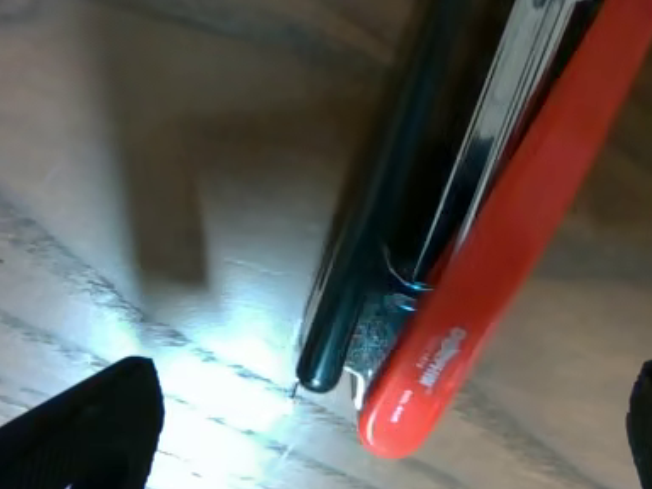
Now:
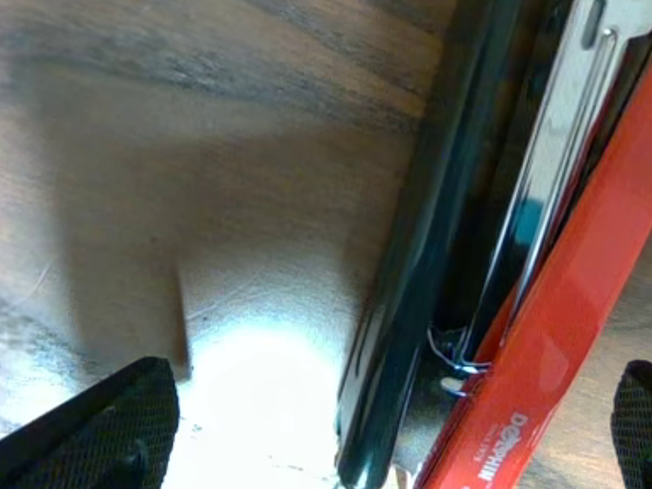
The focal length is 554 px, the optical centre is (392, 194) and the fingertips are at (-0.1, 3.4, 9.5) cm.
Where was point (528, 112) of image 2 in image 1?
[485, 64]
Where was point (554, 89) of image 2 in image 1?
[506, 43]
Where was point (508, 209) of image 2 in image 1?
[458, 152]
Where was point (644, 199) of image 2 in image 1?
[578, 148]
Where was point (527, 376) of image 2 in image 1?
[466, 295]
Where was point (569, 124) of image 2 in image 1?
[517, 76]
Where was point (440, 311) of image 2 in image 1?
[398, 238]
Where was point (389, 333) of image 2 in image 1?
[348, 251]
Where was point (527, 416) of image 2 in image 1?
[465, 331]
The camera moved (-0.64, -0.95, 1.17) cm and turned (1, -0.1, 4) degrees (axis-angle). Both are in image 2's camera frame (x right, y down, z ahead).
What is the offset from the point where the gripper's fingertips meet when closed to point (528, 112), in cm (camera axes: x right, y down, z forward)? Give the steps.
Match in image 1: (485, 64)
Lens distortion: small
Corrected for the turn = (485, 64) rotated by (-1, 0.1, -4) degrees = (477, 68)
Disparity in x = 477 - 528 = -51 px
Pixels from centre = 477 - 392 = 85 px
Depth = (focal length * move right - pixels from centre * move ahead) / disparity = (554 * (-0.64) - 85 * 1.17) / (-51) = (-354.56 - 99.45) / (-51) = -454.01 / (-51) = 8.9 cm
Right of the camera = (x - centre x) * depth / focal length = (528 - 392) * 8.9 / 554 = 2.2 cm
Down from the camera = (y - centre y) * depth / focal length = (112 - 194) * 8.9 / 554 = -1.3 cm
Offset = (right, down, depth) - fingertips = (2.2, -1.3, 8.9) - (-0.1, 3.4, 9.5) = (2.3, -4.7, -0.6) cm
Between the fingers? no
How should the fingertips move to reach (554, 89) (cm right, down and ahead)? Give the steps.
Match in image 1: (506, 43)
Lens distortion: small
Corrected for the turn = (506, 43) rotated by (-1, 0.1, -4) degrees = (496, 46)
Disparity in x = 496 - 554 = -58 px
Pixels from centre = 496 - 392 = 104 px
Depth = (focal length * move right - pixels from centre * move ahead) / disparity = (554 * (-0.64) - 104 * 1.17) / (-58) = (-354.56 - 121.68) / (-58) = -476.24 / (-58) = 8.2 cm
Right of the camera = (x - centre x) * depth / focal length = (554 - 392) * 8.2 / 554 = 2.4 cm
Down from the camera = (y - centre y) * depth / focal length = (89 - 194) * 8.2 / 554 = -1.6 cm
Offset = (right, down, depth) - fingertips = (2.4, -1.6, 8.2) - (-0.1, 3.4, 9.5) = (2.5, -5.0, -1.3) cm
Between the fingers? no
